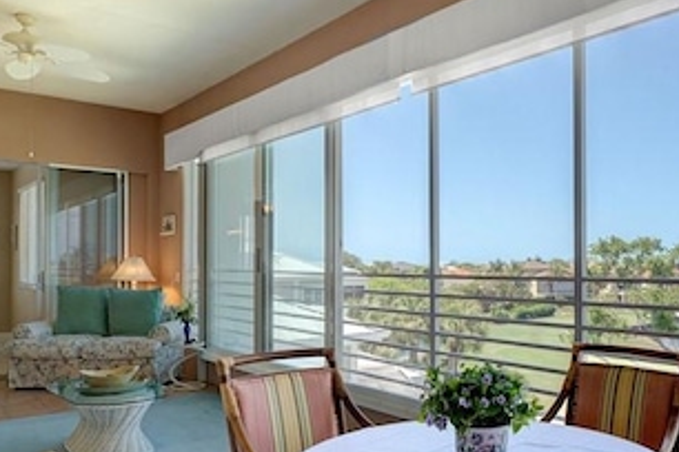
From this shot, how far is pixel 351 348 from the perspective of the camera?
434 cm

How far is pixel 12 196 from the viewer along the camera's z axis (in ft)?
30.3

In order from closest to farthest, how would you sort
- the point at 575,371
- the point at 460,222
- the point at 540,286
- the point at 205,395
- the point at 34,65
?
the point at 575,371 → the point at 540,286 → the point at 460,222 → the point at 34,65 → the point at 205,395

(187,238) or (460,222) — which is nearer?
(460,222)

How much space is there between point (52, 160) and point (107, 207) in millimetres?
740

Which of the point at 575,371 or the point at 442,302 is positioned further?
the point at 442,302

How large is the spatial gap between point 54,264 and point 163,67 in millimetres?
2933

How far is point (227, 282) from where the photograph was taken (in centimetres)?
598

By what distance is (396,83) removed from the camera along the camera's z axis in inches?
135

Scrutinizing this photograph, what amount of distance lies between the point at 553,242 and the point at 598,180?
1.31 feet

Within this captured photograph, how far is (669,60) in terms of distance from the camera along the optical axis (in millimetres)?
2489

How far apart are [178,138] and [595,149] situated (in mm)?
4385

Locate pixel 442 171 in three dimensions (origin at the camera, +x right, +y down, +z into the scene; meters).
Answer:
(0.65, -0.32, 3.66)

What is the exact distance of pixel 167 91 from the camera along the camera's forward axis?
624 cm

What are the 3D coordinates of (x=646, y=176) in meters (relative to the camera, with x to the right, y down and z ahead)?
(1.38, -0.23, 2.52)

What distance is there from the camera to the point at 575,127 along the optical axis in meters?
2.78

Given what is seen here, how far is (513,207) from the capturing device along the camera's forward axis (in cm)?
320

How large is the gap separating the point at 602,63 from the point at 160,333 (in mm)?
4437

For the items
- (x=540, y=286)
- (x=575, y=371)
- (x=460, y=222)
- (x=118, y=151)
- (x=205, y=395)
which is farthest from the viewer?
(x=118, y=151)

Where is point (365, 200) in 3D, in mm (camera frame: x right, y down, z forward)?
(212, -167, 4276)

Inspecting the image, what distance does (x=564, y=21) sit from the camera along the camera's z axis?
2438 mm

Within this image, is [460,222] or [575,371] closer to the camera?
[575,371]

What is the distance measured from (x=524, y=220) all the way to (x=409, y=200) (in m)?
0.96
